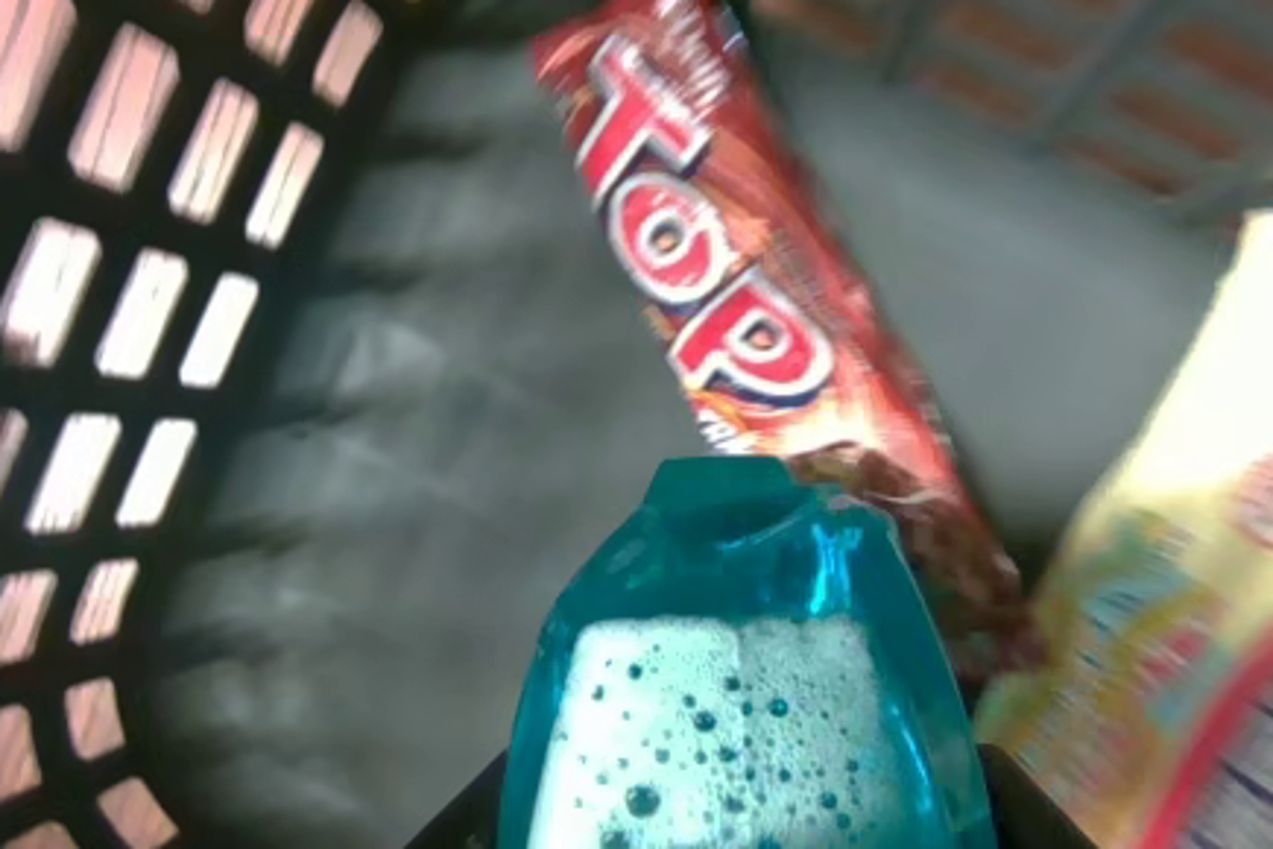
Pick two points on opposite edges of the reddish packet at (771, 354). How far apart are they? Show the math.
Real span ≈ 4.8 cm
Edges: (688, 399), (871, 301)
Apparent span = √((871 − 688)² + (399 − 301)²) = 208 px
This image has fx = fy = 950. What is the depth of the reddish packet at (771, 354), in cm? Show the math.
Depth = focal length × real span ÷ apparent span = 950 × 4.8 ÷ 208 = 21.9 cm
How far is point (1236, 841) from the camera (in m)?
0.192
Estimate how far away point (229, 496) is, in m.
0.230
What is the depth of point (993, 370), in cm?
22.3
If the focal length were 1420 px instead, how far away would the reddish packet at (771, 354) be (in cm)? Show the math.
Depth = focal length × real span ÷ apparent span = 1420 × 4.8 ÷ 208 = 32.8 cm
